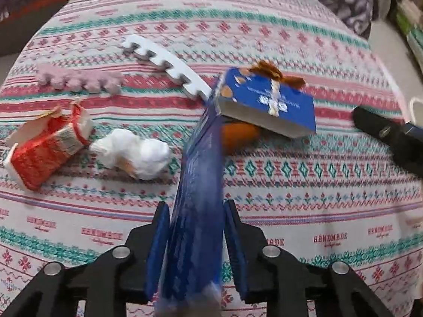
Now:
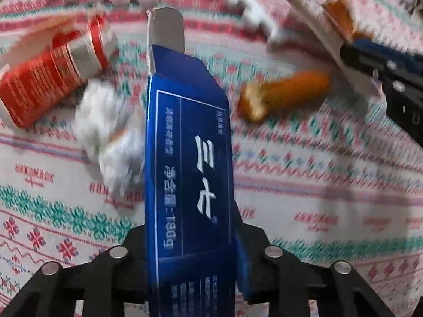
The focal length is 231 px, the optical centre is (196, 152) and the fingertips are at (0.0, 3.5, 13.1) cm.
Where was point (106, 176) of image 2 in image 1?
[95, 222]
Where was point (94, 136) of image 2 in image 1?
[84, 193]
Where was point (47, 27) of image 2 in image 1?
[42, 115]
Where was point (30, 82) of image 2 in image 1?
[34, 156]
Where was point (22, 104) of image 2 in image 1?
[29, 172]
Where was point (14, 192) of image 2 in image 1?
[26, 237]
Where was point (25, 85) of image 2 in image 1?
[30, 158]
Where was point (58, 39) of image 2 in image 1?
[51, 123]
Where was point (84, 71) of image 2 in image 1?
[71, 149]
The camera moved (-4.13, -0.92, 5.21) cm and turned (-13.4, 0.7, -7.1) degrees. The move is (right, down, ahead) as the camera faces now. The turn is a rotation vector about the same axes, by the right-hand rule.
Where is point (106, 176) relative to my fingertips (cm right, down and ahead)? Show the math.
In image 1: (95, 222)
Lens distortion: too large to triangulate
Estimated depth ≈ 11.6 cm
Right of the camera ≈ -4.8 cm
Down from the camera ≈ 1.3 cm
Offset = (right, down, depth) - fingertips = (-4.8, 1.3, 11.6) - (0.0, 3.5, 13.1) = (-4.8, -2.2, -1.5) cm
Would closing now pinch that exact spot? no
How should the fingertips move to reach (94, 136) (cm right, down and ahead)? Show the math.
In image 1: (84, 193)
Lens distortion: too large to triangulate
Estimated depth ≈ 11.3 cm
Right of the camera ≈ -5.4 cm
Down from the camera ≈ -0.9 cm
Offset = (right, down, depth) - fingertips = (-5.4, -0.9, 11.3) - (0.0, 3.5, 13.1) = (-5.4, -4.4, -1.8) cm
Would closing now pinch that exact spot? no
